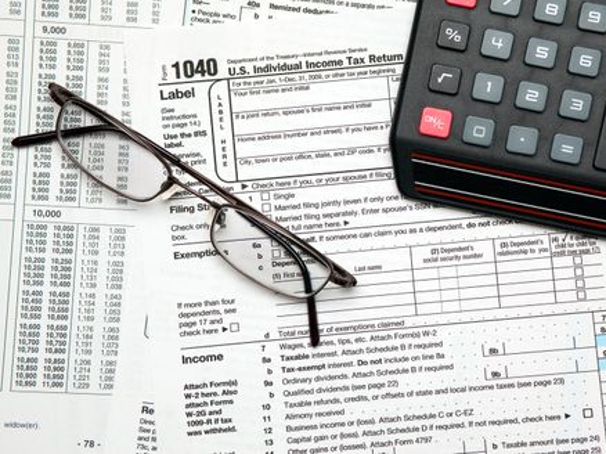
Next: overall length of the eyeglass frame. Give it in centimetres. Based on the photo, the length of the eyeglass frame is estimated at 12.6 centimeters.
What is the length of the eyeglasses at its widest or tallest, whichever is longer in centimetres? Tip to tip, the eyeglasses measure about 13.0 centimeters.
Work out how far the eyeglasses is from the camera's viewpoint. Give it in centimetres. The image puts the eyeglasses at a depth of 48.7 centimeters.
